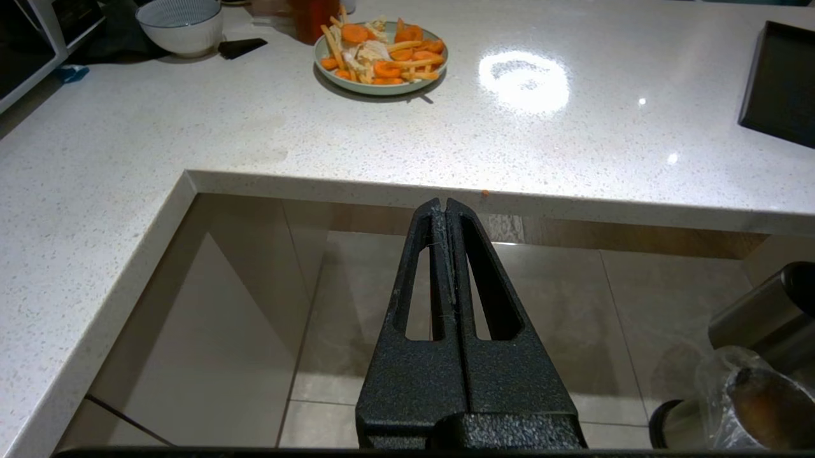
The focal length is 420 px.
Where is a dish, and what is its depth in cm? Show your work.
Position in the image: (377, 69)
Edge pixels: (314, 56), (447, 56)
Size in the image = 447 - 314 = 133 px
True size ≈ 19.6 cm
Distance from the camera = focal length × true size / size in the image = 420 × 19.6 / 133 = 61.9 cm
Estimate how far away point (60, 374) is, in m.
0.316
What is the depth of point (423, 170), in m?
0.477
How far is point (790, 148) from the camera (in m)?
0.532
